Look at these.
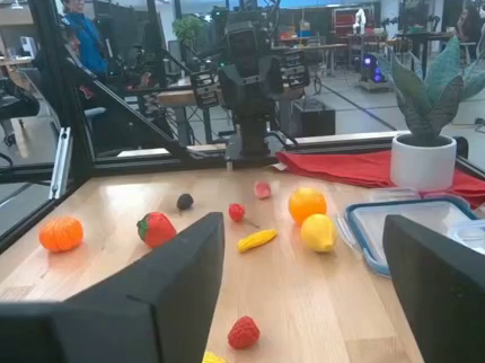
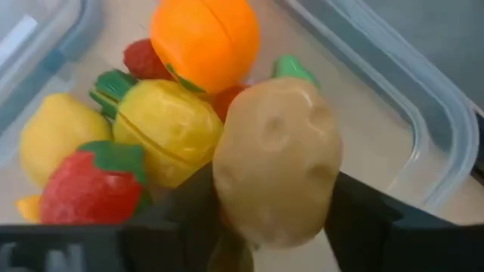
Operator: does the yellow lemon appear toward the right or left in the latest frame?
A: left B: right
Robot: A: left
